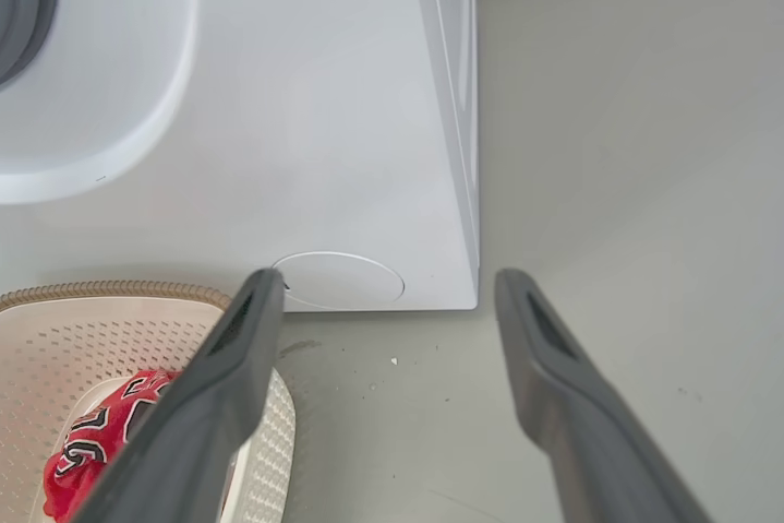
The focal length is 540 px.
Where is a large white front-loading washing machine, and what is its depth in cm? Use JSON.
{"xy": [181, 114], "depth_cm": 29.7}
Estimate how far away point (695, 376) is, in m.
0.44
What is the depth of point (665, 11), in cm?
67.4
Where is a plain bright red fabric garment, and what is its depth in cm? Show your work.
Position in the image: (99, 432)
Edge pixels: (44, 508), (146, 371)
Size in pixels = √((146 - 44)² + (508 - 371)²) = 171 px
Real size ≈ 14.2 cm
Depth = focal length · real size / size in pixels = 540 · 14.2 / 171 = 44.8 cm
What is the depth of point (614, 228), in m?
0.53
